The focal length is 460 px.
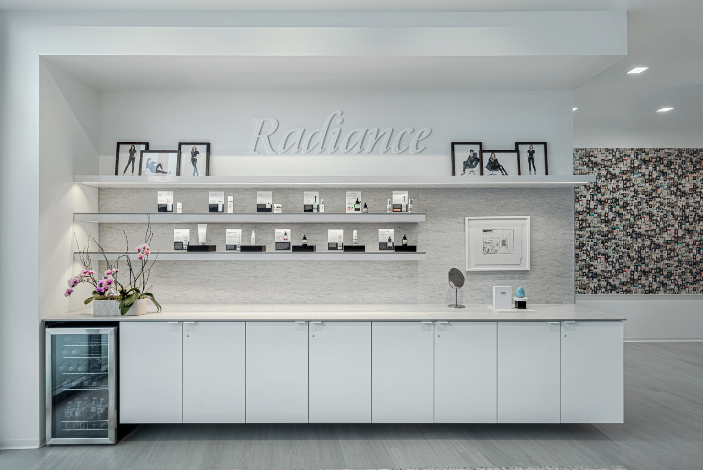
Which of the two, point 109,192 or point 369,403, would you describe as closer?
point 369,403

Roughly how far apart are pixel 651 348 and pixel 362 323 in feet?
15.9

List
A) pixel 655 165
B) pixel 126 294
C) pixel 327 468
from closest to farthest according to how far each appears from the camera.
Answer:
pixel 327 468, pixel 126 294, pixel 655 165

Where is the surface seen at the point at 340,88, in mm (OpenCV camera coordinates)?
(-98, -1296, 4073)

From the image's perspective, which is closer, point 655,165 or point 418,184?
point 418,184

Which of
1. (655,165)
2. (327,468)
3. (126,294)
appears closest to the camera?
(327,468)

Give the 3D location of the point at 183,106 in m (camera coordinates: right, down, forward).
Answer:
(-1.50, -1.15, 4.17)

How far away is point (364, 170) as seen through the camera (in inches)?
163

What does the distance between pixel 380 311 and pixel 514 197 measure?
5.41 feet

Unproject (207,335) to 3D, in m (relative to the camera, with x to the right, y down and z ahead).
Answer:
(-1.07, 0.74, 3.49)

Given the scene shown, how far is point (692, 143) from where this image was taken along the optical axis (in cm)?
658

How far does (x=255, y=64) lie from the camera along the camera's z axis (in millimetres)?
3482

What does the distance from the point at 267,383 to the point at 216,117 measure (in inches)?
91.8

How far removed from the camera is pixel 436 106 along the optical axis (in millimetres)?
4149

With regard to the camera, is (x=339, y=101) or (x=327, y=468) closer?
(x=327, y=468)

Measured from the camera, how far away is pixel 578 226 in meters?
6.59

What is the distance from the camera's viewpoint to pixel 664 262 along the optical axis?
6506 mm

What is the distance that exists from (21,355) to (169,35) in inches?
99.5

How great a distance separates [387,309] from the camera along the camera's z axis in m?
3.83

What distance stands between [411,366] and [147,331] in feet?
6.48

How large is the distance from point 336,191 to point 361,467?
7.26 feet

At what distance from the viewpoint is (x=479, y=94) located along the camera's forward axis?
415 centimetres

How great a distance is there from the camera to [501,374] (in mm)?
3463
